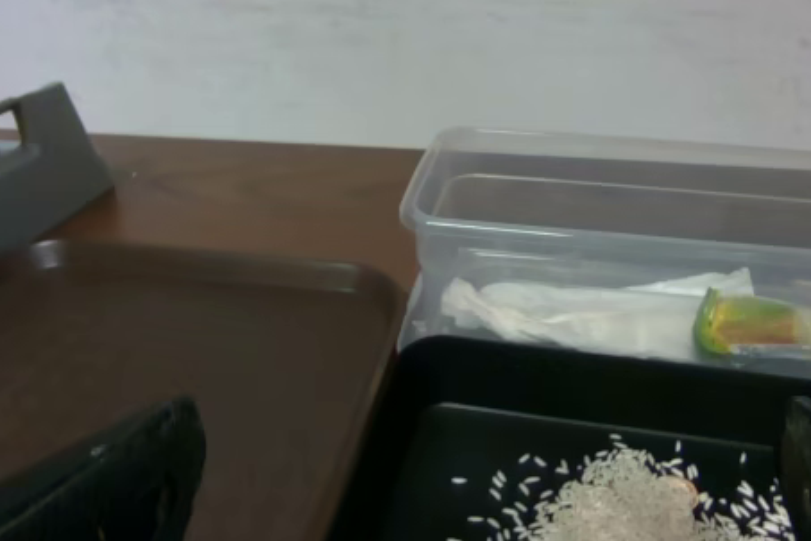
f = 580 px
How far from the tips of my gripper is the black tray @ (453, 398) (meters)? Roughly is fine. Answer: About 0.23 m.
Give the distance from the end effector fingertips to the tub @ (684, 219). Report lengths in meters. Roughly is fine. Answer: About 0.34 m.
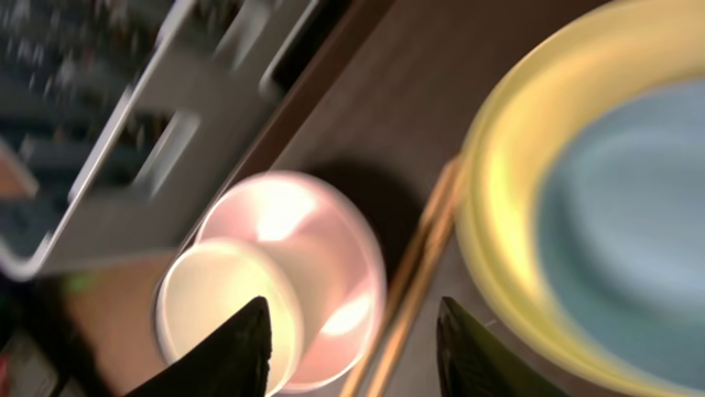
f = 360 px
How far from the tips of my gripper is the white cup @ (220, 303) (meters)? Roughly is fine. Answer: About 0.10 m.
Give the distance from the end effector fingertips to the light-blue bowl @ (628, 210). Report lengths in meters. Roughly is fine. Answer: About 0.17 m.
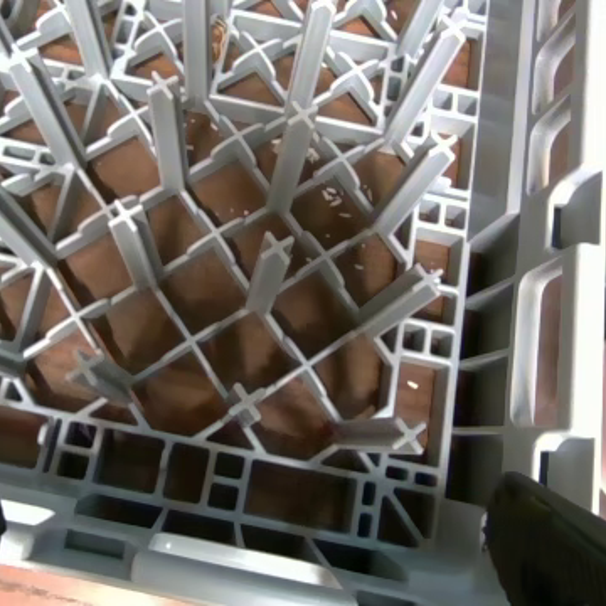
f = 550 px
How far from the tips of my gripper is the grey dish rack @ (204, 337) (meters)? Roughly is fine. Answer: About 0.17 m.
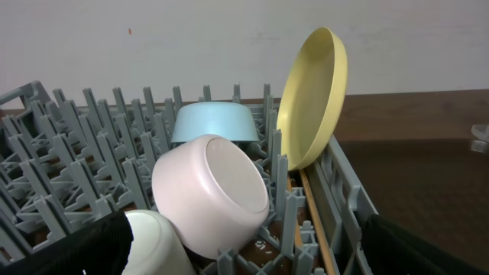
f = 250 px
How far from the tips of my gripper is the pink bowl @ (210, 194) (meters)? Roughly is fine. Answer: About 0.10 m.
